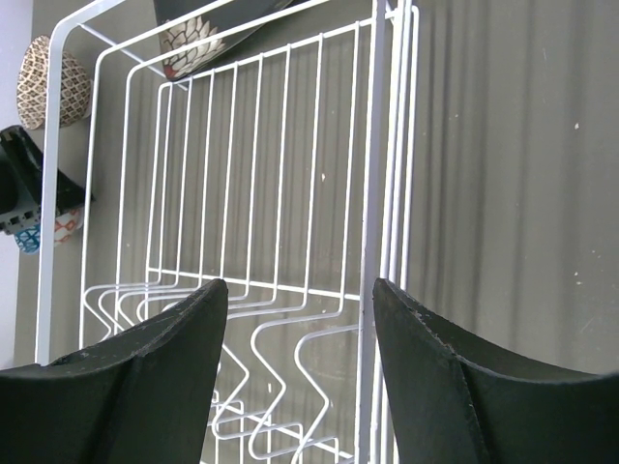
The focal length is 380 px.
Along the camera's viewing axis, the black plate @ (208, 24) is 37.6 centimetres out.
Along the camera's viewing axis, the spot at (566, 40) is 21.7 centimetres out.
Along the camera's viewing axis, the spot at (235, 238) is 35.5 centimetres out.
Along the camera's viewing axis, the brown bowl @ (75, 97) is 48.3 centimetres out.
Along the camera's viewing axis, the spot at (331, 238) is 29.8 centimetres out.
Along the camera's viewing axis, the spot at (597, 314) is 20.4 centimetres out.
